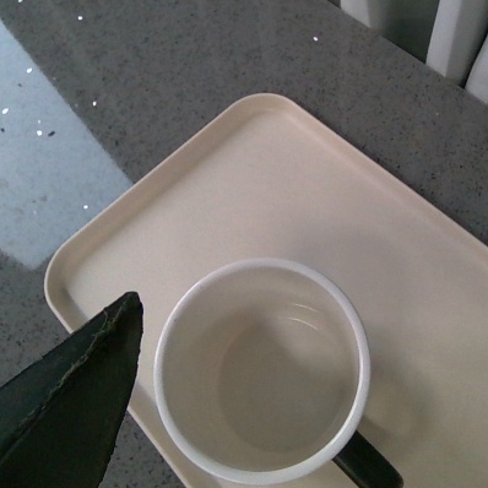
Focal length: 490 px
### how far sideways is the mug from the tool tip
left by 34 mm

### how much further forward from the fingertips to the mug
128 mm

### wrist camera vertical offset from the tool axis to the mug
down by 164 mm

